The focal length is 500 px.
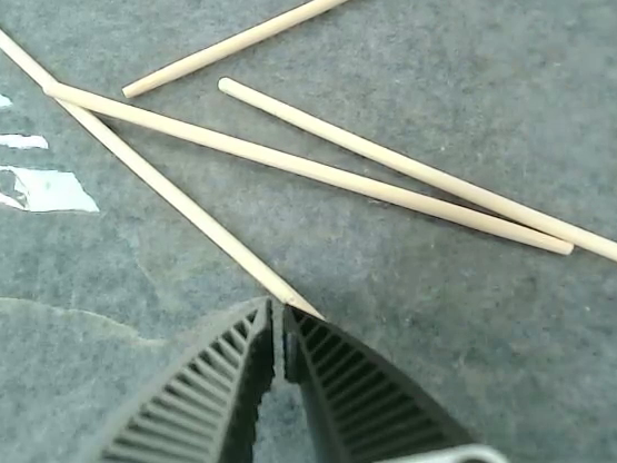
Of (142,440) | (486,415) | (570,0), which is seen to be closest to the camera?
(142,440)

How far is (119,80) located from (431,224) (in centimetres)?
13.0

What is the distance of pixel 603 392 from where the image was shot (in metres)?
0.153

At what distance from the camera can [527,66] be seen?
0.197 m

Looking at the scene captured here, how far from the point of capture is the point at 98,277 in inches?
6.54

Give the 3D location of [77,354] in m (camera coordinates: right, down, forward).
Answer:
(-0.072, 0.038, 0.157)

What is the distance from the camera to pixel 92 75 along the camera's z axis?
0.196m

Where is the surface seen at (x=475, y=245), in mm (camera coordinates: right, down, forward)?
(57, 5, 170)

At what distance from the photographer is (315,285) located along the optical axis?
0.543 ft

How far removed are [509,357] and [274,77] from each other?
13.1 centimetres

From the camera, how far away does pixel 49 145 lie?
184mm

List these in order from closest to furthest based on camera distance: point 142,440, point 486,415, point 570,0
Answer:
point 142,440 → point 486,415 → point 570,0

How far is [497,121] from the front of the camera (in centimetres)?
18.8

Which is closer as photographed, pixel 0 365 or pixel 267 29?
pixel 0 365

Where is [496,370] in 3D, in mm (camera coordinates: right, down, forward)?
(58, 43, 156)

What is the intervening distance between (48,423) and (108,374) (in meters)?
0.021

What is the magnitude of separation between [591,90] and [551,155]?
0.035 meters

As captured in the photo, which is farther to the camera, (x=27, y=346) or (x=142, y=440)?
(x=27, y=346)

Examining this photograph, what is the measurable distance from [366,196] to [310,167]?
0.022 meters

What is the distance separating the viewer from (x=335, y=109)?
0.625 ft

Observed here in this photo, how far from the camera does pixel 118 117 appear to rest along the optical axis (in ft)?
0.608

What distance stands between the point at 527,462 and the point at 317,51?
0.161 metres

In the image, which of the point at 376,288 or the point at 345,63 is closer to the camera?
the point at 376,288
